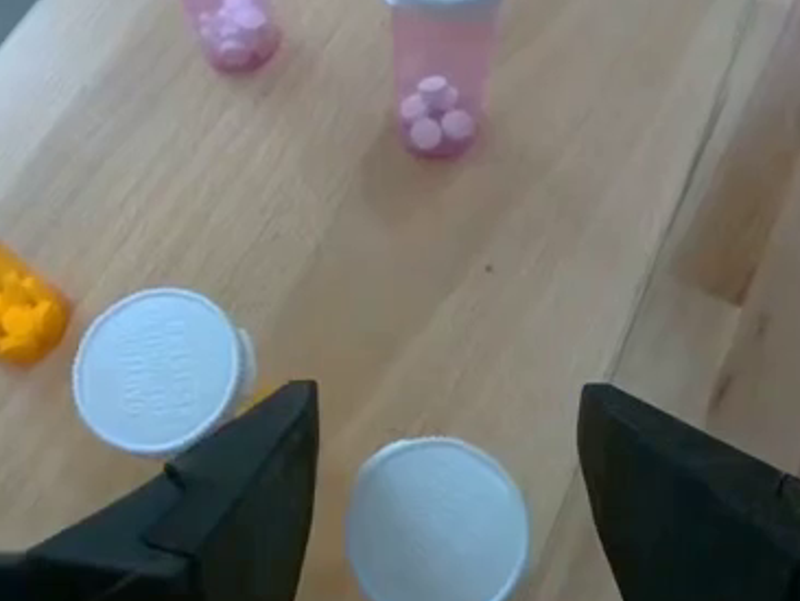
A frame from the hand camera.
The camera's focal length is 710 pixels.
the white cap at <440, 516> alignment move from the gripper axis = left: 0.2 inches, down: 0.3 inches
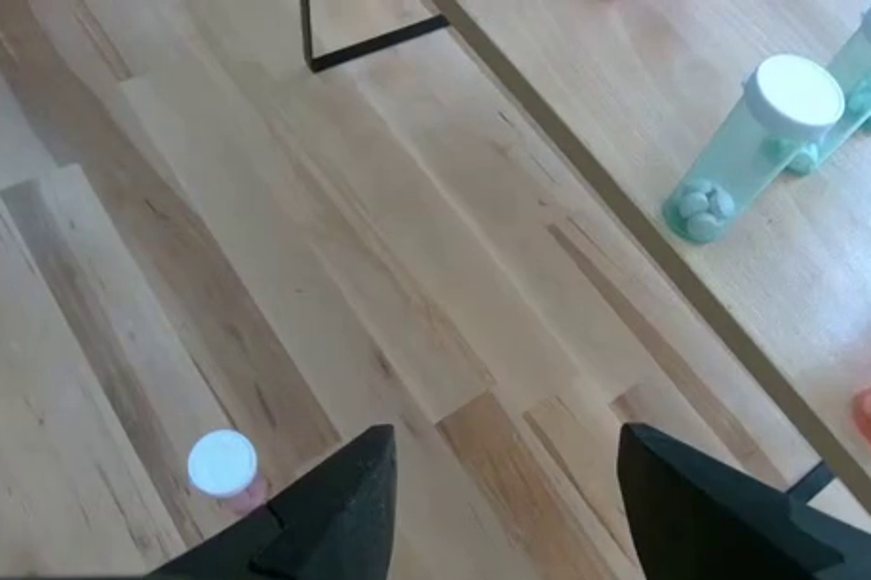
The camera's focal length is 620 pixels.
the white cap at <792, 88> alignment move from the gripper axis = right: 3.1 inches, up: 2.4 inches
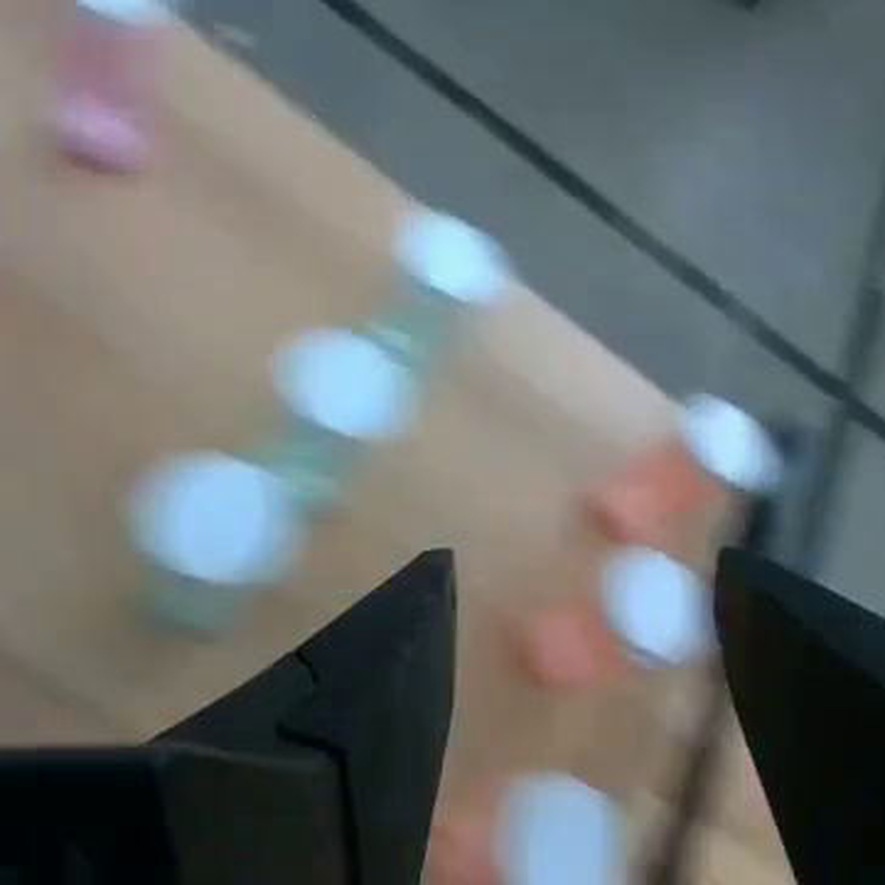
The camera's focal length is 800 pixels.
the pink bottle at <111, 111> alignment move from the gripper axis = left: 5.1 inches, up: 2.6 inches
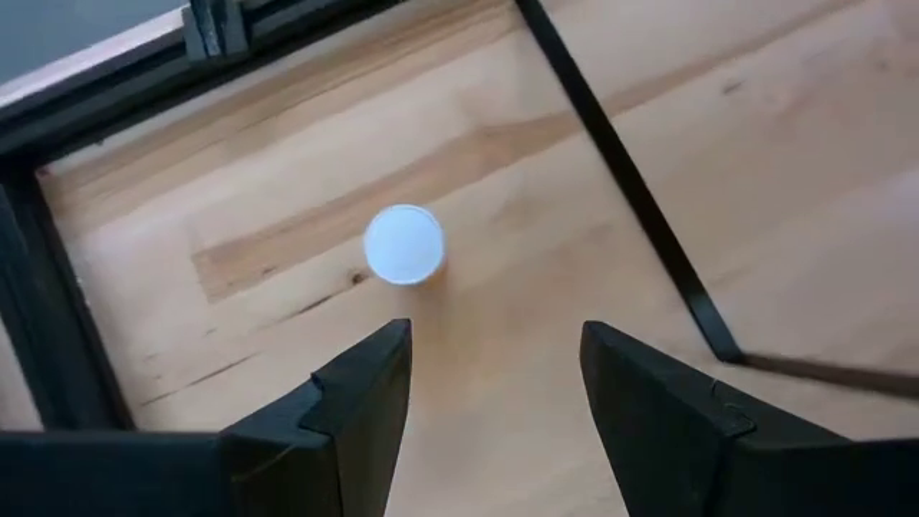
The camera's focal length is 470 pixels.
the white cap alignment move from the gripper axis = left: 1.2 inches, up: 0.4 inches
